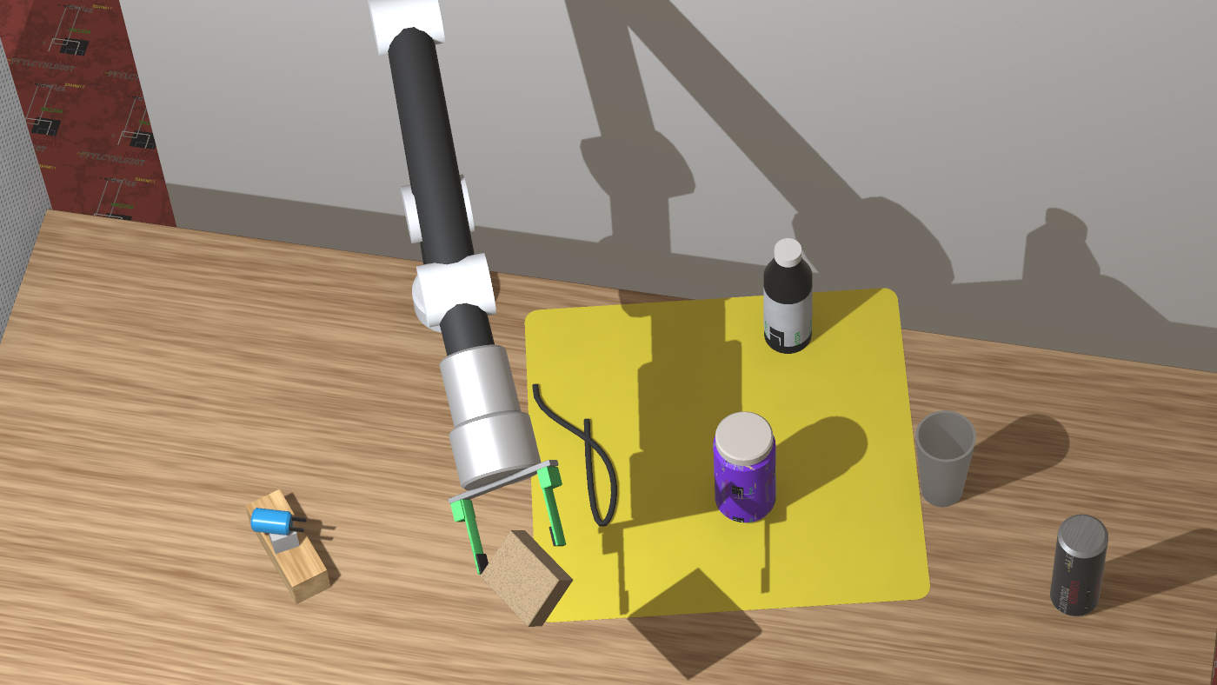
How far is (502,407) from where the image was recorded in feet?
11.49

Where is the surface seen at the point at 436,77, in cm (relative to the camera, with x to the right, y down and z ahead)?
(-17.9, -27.6, 361.9)

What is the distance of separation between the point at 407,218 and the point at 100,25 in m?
1.55

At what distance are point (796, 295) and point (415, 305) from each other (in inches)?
17.60

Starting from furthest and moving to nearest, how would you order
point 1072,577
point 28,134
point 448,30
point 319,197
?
point 319,197 → point 448,30 → point 28,134 → point 1072,577

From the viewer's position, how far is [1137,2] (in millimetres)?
3949

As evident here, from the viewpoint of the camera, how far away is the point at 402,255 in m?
4.69

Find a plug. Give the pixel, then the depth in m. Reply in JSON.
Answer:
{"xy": [274, 522], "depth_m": 3.743}

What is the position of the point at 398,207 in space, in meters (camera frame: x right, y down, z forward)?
(-0.277, -0.179, 4.592)

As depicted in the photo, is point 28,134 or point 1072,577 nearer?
point 1072,577

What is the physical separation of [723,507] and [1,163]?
900 mm

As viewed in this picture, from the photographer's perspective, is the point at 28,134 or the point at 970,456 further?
the point at 28,134

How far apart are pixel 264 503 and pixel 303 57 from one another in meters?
0.76

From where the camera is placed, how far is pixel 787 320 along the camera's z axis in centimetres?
388.2

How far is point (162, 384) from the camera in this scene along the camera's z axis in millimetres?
3953

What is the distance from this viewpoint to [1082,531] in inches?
143.38

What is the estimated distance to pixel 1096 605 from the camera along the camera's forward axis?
147.19 inches

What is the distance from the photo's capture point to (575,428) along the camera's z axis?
3888mm
